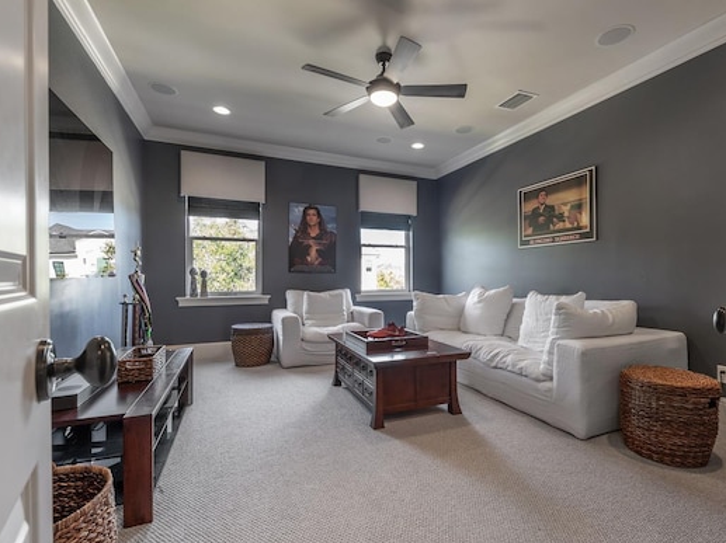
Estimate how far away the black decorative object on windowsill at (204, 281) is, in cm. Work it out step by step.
Endpoints: (203, 268), (204, 297)
Physical span ≈ 35.4 cm
Span in pixels = √((204 − 203)² + (297 − 268)²) = 29 px
Focal length ≈ 370 px
Distance = focal length × physical span ÷ span in pixels = 370 × 35.4 ÷ 29 = 451.7 cm
